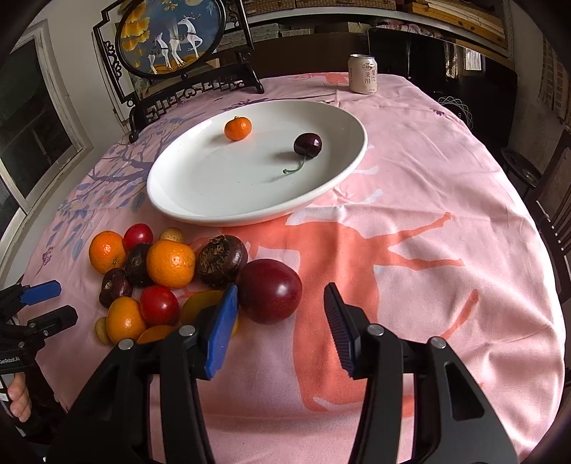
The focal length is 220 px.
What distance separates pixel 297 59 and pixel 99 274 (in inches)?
48.90

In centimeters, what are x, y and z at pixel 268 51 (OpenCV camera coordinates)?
(-7.7, -99.3, 89.6)

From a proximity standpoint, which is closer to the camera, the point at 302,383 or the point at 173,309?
the point at 302,383

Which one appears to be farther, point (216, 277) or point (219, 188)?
point (219, 188)

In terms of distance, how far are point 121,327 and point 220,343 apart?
0.319 ft

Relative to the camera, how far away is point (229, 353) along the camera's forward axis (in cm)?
12.4

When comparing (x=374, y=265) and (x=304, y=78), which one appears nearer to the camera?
(x=374, y=265)

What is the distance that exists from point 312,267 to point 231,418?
4.59 inches

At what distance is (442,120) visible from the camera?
260mm

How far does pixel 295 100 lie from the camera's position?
290 mm

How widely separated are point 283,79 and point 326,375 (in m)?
0.706

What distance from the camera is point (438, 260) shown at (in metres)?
0.131

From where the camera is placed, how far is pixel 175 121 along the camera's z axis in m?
0.440

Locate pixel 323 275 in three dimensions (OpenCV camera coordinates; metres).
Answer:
(0.028, 0.029, 0.149)

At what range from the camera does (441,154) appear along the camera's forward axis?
206 millimetres

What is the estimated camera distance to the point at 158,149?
0.352 m

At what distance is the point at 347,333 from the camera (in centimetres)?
7.6

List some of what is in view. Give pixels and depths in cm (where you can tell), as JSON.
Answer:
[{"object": "white plate", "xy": [343, 168]}, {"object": "drink can", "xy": [362, 74], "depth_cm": 34.9}, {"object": "small mandarin", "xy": [238, 129], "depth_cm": 26.7}, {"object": "cherry", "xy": [307, 144], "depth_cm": 21.3}, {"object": "dark red plum", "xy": [268, 291], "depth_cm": 11.4}]
